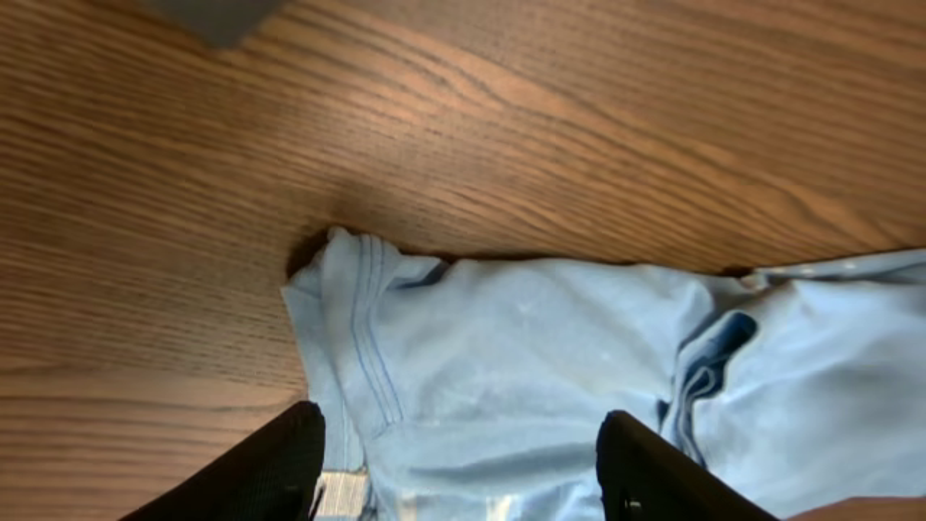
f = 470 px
gripper lateral delta to the blue cloth at (478,359) ... right: 0.7 centimetres
gripper advance to level with the blue cloth at (478,359) ... 11.8 centimetres
